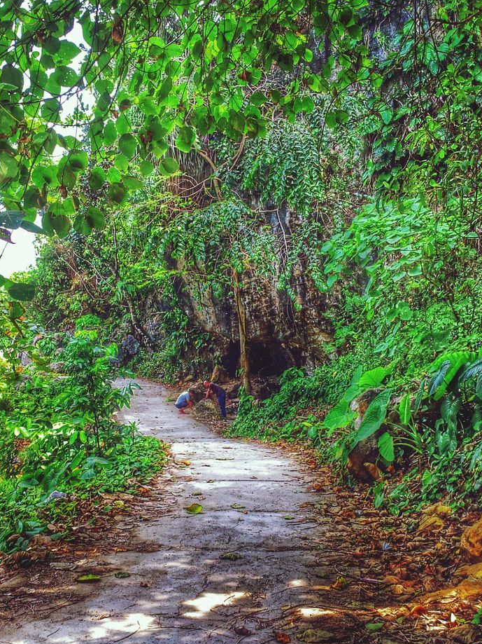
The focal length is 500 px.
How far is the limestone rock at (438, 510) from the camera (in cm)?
404.7
